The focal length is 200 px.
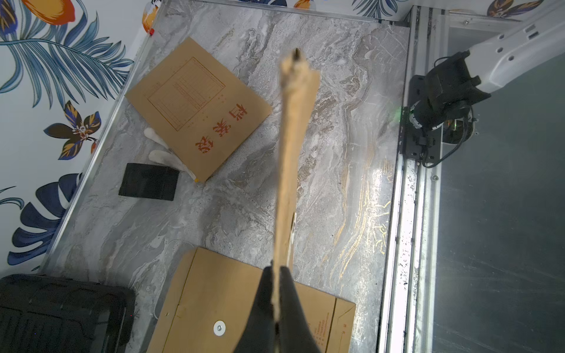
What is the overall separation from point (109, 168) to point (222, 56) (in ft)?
1.30

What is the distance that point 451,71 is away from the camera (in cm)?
32.2

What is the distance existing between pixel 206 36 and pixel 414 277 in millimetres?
746

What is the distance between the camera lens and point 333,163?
0.45 metres

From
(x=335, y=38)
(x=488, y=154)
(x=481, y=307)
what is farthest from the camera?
(x=335, y=38)

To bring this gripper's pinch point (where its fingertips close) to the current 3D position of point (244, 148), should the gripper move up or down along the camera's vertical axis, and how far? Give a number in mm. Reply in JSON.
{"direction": "up", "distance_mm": 93}

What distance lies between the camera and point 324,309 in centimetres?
38.4

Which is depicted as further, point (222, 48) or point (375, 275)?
point (222, 48)

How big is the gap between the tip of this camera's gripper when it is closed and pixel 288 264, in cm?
33.6

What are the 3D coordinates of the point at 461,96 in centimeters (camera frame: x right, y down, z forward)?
(29.8, -10.6, 32.0)

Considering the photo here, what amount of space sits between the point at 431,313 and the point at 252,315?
18.69 inches

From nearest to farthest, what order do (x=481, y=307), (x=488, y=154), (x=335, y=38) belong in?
1. (x=481, y=307)
2. (x=488, y=154)
3. (x=335, y=38)

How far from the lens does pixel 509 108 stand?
1.468ft

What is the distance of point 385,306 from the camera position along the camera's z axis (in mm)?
379

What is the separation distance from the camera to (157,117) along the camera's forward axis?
1.659 feet

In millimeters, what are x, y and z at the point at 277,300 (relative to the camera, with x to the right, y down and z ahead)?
(0, 45, 72)

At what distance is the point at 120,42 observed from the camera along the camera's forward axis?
507 mm

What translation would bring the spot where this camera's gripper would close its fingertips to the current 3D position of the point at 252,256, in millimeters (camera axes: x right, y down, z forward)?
(-56, 126, 324)

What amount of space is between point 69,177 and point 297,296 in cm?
65.0

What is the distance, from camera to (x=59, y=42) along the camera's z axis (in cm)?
39.5

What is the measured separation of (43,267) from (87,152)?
0.25 meters

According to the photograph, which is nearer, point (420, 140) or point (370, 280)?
point (370, 280)

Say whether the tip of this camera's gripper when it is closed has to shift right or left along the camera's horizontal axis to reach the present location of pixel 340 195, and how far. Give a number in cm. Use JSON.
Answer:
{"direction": "right", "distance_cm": 13.6}

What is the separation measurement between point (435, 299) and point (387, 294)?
0.09 meters

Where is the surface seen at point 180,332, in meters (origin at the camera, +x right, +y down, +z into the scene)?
(-0.192, 0.306, 0.390)

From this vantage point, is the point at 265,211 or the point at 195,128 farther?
the point at 195,128

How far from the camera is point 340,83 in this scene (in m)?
0.50
